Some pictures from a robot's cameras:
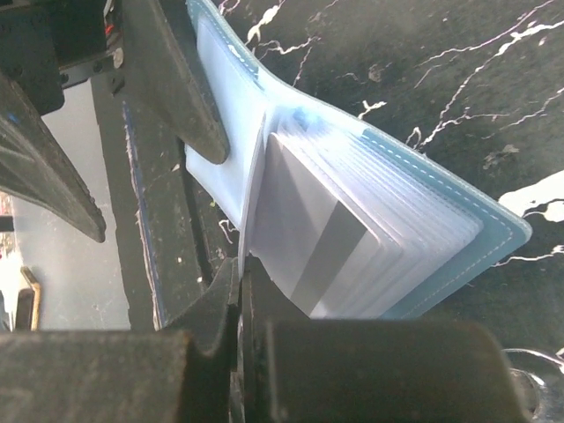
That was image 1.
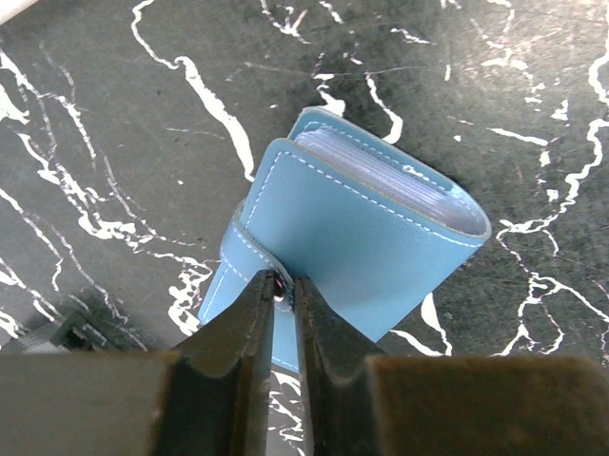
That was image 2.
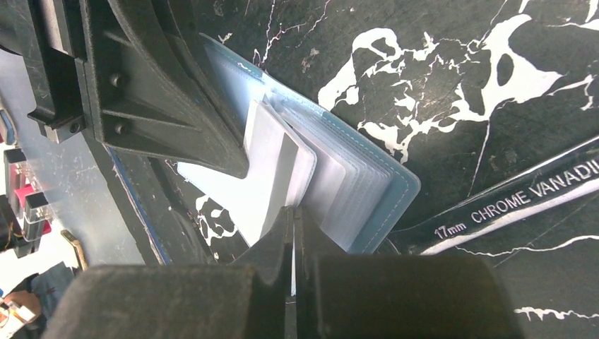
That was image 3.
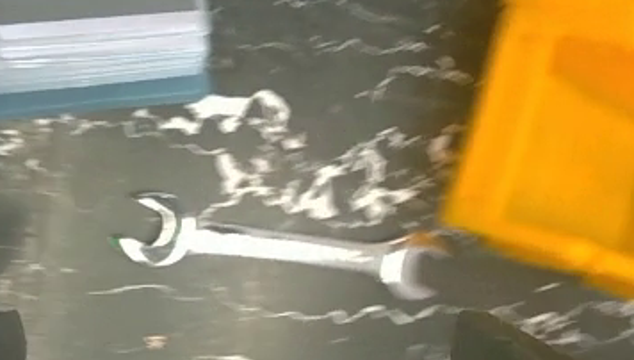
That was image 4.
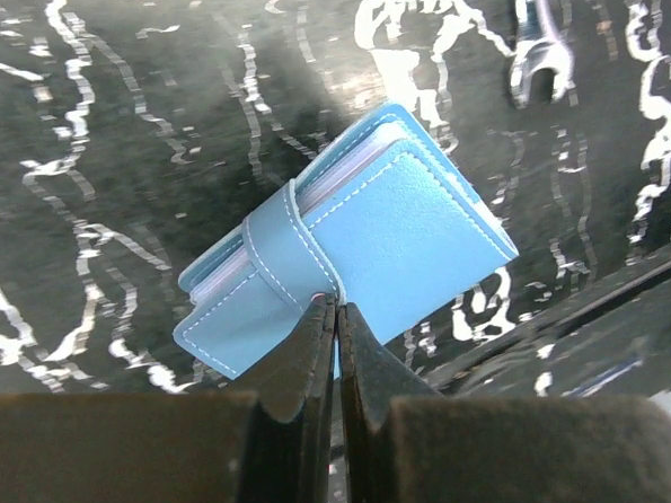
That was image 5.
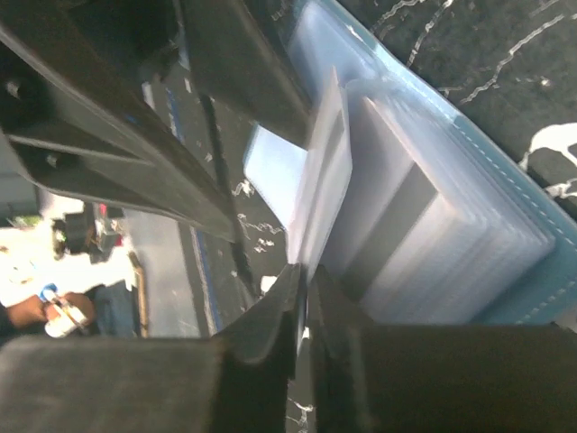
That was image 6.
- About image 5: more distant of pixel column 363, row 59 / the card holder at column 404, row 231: Pixel column 363, row 59
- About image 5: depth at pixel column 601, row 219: 12 in
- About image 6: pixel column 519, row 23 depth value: 4 in
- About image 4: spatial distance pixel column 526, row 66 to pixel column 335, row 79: 4 in
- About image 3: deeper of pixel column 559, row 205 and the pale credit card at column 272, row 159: The pale credit card at column 272, row 159
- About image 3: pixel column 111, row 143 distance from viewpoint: 7 in
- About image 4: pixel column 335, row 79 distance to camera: 16 in
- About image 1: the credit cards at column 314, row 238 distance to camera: 5 in
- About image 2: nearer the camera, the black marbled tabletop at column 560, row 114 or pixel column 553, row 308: The black marbled tabletop at column 560, row 114
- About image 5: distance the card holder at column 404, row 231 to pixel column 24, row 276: 6 in
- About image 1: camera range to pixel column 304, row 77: 9 in
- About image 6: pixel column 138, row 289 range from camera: 25 in
